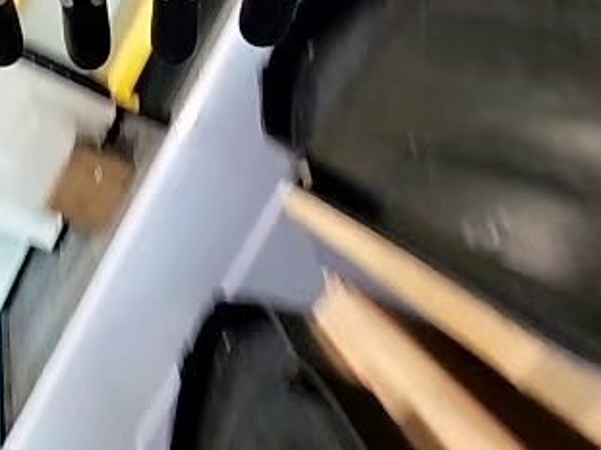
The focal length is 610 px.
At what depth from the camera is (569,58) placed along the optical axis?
7.97 inches

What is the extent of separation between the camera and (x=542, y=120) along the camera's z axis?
204 millimetres

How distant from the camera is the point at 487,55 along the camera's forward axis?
22.6 centimetres

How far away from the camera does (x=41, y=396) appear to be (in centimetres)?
39.8
